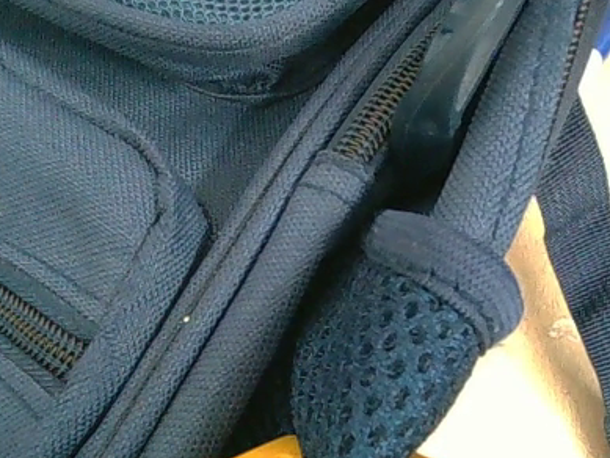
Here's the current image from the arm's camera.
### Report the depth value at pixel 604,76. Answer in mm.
The image puts pixel 604,76 at a depth of 249 mm.

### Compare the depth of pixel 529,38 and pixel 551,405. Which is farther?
Between pixel 551,405 and pixel 529,38, the one that lies farther from the camera is pixel 551,405.

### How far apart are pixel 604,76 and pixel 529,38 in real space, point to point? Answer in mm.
Pixel 604,76 and pixel 529,38 sit about 182 mm from each other.

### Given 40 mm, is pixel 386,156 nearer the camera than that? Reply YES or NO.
NO.

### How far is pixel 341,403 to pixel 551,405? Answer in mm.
Measured in 3D, the distance from pixel 341,403 to pixel 551,405 is 158 mm.

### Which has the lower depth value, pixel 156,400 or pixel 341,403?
For pixel 156,400 versus pixel 341,403, closer to the camera is pixel 341,403.

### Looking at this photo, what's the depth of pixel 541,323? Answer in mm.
Pixel 541,323 has a depth from the camera of 214 mm.

